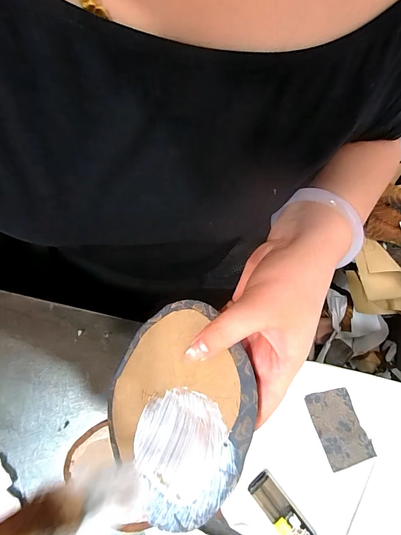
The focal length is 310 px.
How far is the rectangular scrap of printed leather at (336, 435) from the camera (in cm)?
31.4
